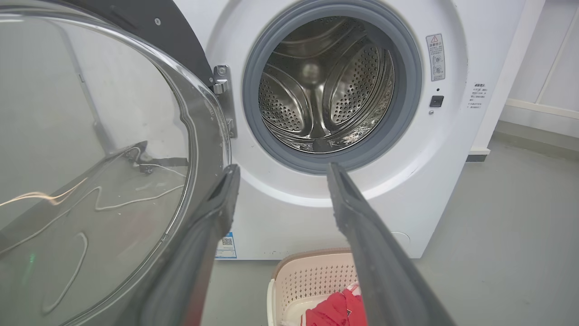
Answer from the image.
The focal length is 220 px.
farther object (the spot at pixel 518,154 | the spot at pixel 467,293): The spot at pixel 518,154.
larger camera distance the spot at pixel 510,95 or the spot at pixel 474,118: The spot at pixel 510,95.
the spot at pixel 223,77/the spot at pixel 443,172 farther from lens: The spot at pixel 443,172.
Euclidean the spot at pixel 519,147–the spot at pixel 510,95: 15 inches.
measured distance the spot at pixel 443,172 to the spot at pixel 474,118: 5 inches.
